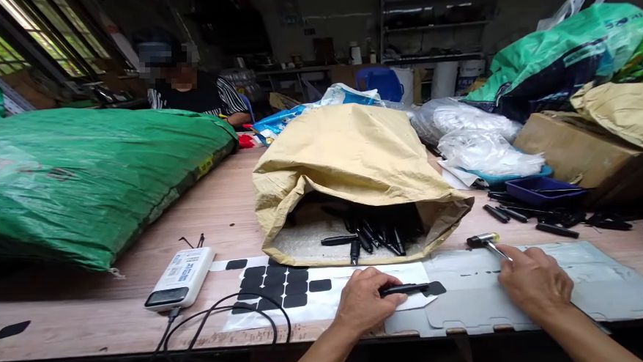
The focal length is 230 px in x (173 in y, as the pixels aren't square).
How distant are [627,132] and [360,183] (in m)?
0.51

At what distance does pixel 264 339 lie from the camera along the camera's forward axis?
0.30 metres

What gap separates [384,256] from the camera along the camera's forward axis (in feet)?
1.34

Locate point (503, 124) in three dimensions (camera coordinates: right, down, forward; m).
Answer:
(0.574, -0.238, 0.688)

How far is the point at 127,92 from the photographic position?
283.7 cm

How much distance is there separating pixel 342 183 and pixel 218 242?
33.9 cm

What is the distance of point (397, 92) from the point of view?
8.145 feet

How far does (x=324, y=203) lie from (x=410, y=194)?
0.27 metres

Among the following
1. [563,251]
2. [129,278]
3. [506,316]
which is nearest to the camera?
[506,316]

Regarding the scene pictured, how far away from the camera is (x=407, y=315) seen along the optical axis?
290mm

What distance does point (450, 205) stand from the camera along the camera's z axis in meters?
0.38

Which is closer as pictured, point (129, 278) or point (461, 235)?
point (461, 235)

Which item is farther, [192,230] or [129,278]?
[192,230]

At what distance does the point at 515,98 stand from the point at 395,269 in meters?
0.81

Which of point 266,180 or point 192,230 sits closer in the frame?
point 266,180

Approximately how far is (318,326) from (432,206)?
1.135 feet

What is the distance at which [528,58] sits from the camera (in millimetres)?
662

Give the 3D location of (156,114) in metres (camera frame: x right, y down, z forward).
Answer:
(-0.449, -0.233, 0.760)

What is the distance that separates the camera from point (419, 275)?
35.3 centimetres

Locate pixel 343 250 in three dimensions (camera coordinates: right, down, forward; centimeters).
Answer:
(4.5, 18.9, 44.3)

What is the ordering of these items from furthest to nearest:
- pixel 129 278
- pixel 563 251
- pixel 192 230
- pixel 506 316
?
pixel 192 230 → pixel 129 278 → pixel 563 251 → pixel 506 316

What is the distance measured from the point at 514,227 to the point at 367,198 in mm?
343

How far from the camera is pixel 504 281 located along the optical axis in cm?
28.5
